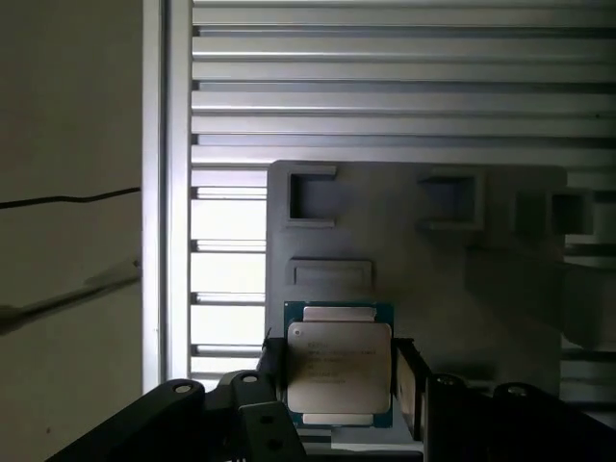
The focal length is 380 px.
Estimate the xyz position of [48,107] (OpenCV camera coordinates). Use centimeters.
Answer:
(-75.8, -37.4, 109.5)

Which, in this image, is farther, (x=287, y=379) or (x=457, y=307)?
(x=457, y=307)

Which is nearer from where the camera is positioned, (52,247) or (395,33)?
(395,33)

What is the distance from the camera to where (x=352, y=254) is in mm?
276

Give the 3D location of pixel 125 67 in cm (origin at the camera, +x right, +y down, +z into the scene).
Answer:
(-52.9, -48.5, 108.8)

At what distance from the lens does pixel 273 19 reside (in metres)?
0.278

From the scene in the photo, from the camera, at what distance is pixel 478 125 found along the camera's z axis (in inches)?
10.94

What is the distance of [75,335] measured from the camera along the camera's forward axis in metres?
1.117

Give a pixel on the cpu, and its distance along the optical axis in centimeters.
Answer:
(339, 370), 15.3 centimeters

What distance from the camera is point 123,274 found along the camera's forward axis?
1106 mm

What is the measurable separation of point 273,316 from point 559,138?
24.7cm

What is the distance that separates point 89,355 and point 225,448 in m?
1.229

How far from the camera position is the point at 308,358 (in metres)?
0.154

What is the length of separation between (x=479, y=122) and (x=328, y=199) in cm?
12.5

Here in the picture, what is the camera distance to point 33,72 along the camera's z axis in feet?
3.587

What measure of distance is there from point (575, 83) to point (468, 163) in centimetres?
9.8

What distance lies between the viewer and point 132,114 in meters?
1.091

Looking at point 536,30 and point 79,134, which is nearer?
point 536,30

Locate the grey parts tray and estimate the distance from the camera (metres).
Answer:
[433,279], 0.276 metres
